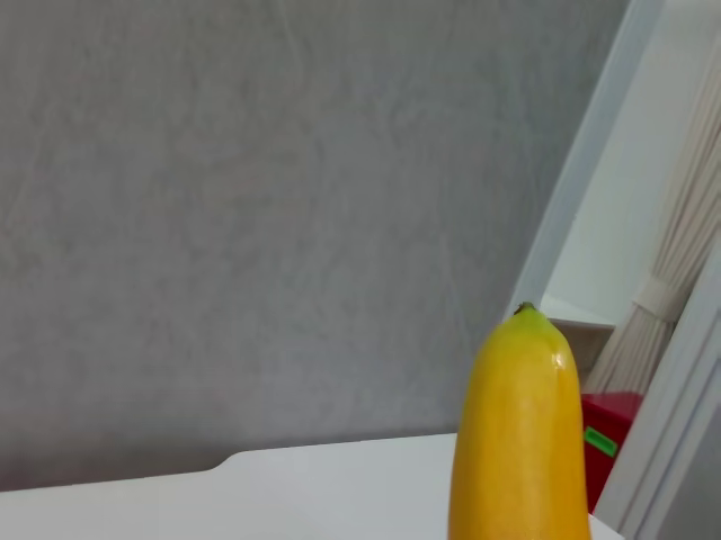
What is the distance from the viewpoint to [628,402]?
1996 millimetres

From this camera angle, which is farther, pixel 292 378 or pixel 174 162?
pixel 292 378

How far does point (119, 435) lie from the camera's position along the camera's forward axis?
588mm

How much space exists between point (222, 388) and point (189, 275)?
127mm

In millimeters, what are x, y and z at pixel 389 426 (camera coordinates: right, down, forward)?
(43, 184, 820)

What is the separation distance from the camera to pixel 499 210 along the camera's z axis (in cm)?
79.4

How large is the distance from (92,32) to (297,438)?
44.9 cm

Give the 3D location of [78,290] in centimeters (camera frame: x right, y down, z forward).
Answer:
(-20.6, 1.3, 51.8)

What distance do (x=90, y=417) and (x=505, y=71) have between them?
1.686 ft

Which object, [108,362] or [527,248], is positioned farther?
[527,248]

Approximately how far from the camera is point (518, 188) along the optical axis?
2.623 ft

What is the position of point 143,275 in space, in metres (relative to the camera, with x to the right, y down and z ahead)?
(-0.166, 0.002, 0.547)

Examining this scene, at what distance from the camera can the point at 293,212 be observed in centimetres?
61.5

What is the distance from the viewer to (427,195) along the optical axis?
0.71m

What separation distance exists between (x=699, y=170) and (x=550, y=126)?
1436 mm

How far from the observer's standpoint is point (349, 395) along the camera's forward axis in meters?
0.76

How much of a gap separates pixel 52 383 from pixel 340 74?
0.34 meters

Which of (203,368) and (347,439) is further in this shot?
(347,439)

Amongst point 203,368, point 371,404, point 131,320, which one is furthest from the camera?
point 371,404

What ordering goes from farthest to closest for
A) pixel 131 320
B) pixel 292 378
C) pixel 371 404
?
pixel 371 404 > pixel 292 378 > pixel 131 320

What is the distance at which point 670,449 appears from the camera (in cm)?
151.6

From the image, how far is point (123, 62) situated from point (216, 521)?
13.84 inches

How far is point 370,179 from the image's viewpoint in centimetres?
65.6
